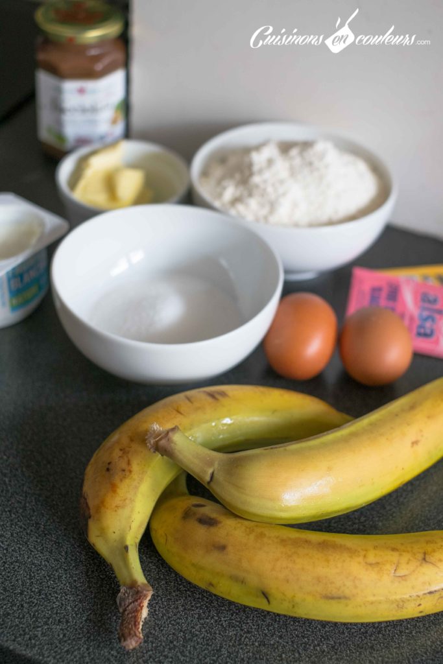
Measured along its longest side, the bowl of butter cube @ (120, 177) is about 9.3 centimetres.
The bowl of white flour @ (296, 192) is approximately 13.6 centimetres in width.
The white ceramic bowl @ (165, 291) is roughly 14.4 centimetres across.
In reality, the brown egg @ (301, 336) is 4.1 centimetres wide.
